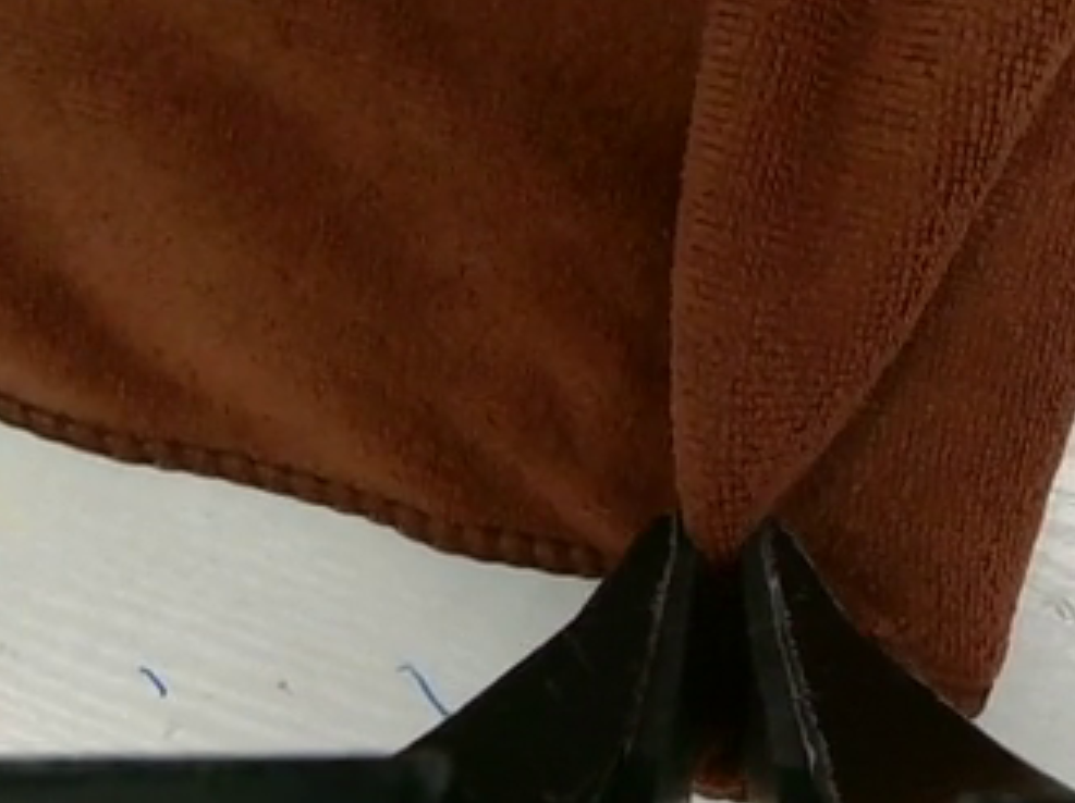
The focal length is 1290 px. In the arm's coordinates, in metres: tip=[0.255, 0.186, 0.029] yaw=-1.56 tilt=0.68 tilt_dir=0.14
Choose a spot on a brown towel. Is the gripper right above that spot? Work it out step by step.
Brown towel: pixel (501, 73)
Where the gripper would land: (716, 550)
Gap right in the image ≈ -0.026 m
Gap up in the image ≈ 0.054 m
Image right, in the arm's axes = (cos(yaw), sin(yaw)) = (cos(-1.56), sin(-1.56)) = (0.011, -1.000)
Image up, in the arm's axes = (-sin(yaw), cos(yaw)) = (1.000, 0.011)
Move = gap right × image right + gap up × image up = -0.026 × (0.011, -1.000) + 0.054 × (1.000, 0.011) = (0.054, 0.027) m
Target = tip + move = (0.255, 0.186) + (0.054, 0.027) = (0.309, 0.213) m
Distance to move = √(0.054² + 0.027²) = 0.060 m
Lined up (within 0.02 m)? 0.060 ≥ 0.02, so no
